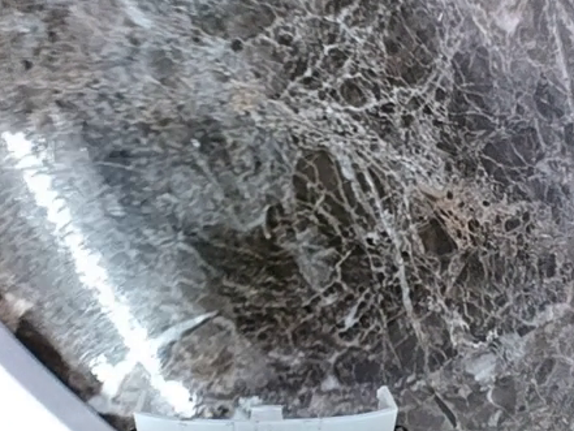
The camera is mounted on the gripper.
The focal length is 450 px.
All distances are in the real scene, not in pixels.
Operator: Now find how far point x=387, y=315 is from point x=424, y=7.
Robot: About 0.089 meters.
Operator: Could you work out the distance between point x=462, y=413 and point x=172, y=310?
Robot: About 0.101 meters.
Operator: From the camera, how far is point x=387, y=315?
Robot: About 0.125 meters.
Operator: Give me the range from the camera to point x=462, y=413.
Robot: About 0.133 meters.
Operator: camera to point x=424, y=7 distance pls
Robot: About 0.113 meters.
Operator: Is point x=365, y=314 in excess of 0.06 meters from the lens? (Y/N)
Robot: Y.
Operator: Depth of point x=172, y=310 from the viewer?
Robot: About 0.119 meters.
